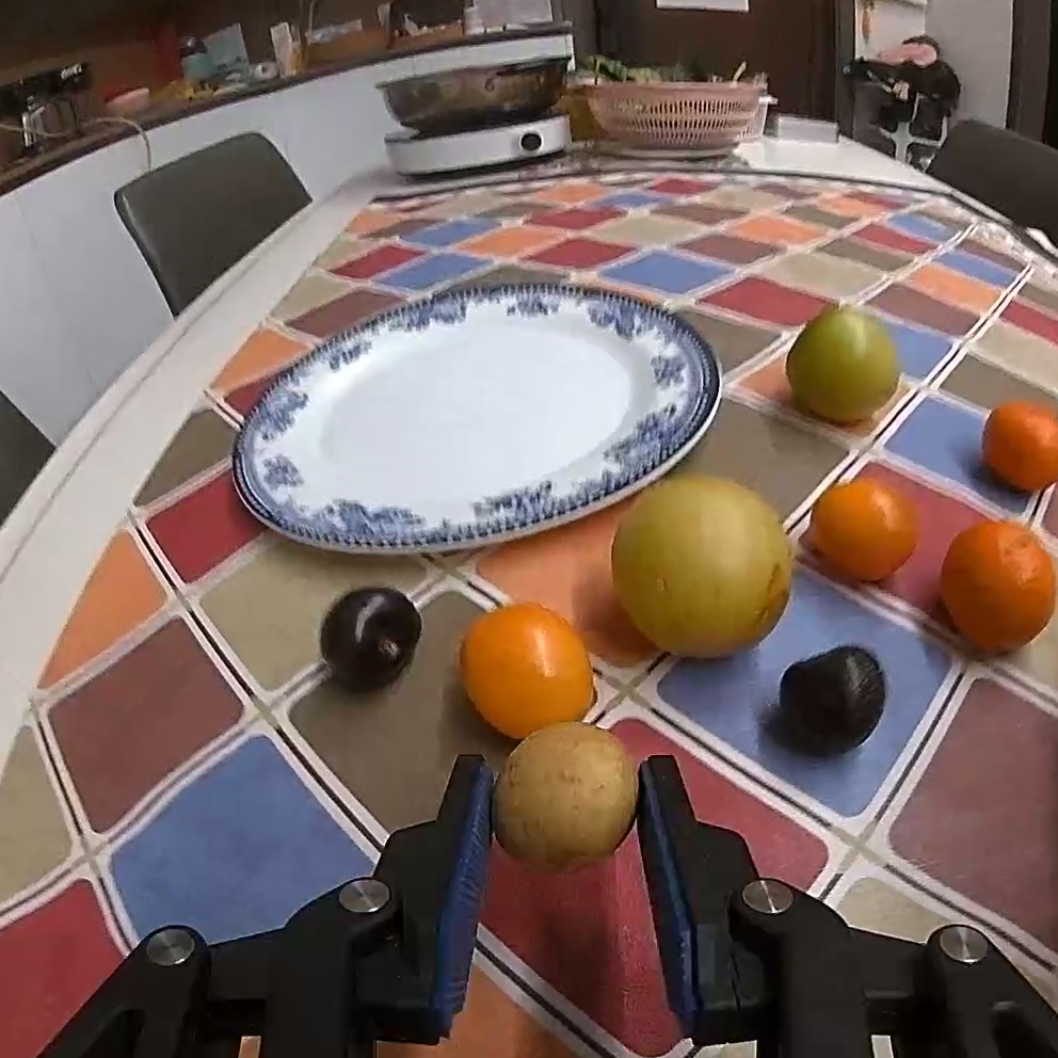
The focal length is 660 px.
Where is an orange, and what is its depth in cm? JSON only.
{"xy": [527, 675], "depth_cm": 15.6}
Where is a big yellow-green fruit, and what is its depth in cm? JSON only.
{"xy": [699, 550], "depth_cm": 15.6}
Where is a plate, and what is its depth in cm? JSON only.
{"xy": [467, 415], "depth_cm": 27.5}
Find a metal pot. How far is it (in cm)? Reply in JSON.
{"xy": [474, 97], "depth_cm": 60.6}
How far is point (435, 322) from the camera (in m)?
0.335
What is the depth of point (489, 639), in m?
0.161
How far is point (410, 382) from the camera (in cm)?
30.1
